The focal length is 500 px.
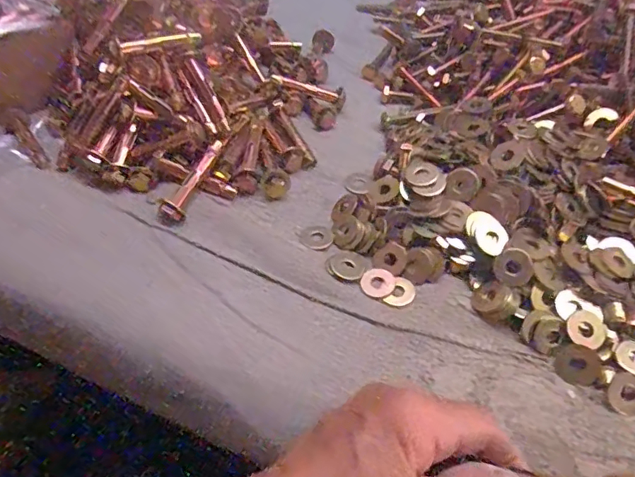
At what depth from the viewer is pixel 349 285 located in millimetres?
301

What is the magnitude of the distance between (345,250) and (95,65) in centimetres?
23.0

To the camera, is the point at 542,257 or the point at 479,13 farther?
the point at 479,13

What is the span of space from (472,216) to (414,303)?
0.205 ft

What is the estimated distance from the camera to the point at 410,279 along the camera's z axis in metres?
0.30

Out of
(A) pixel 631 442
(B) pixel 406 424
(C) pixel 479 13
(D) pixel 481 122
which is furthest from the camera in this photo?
(C) pixel 479 13

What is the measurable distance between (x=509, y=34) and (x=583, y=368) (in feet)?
0.83

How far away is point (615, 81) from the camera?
35.5 cm

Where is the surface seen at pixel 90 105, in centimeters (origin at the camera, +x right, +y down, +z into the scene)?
(-16.0, -9.4, 35.1)

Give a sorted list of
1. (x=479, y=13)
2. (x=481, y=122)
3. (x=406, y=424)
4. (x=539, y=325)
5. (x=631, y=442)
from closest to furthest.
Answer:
(x=406, y=424), (x=631, y=442), (x=539, y=325), (x=481, y=122), (x=479, y=13)

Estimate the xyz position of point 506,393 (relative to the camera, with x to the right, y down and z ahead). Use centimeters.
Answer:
(10.0, 8.1, 26.2)

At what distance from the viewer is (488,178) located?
30.5cm

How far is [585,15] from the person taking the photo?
1.236 feet

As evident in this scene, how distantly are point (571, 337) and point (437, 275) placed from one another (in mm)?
78

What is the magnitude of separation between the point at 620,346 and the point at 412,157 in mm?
164

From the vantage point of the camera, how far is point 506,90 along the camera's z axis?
364 millimetres

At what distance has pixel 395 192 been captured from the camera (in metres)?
0.32

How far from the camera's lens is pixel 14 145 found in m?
0.36

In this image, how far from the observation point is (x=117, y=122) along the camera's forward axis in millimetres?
343

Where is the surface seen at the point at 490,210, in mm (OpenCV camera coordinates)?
(104, -17, 301)

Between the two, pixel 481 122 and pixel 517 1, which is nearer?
pixel 481 122

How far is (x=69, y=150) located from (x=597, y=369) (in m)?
0.36

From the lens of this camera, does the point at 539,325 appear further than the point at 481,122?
No
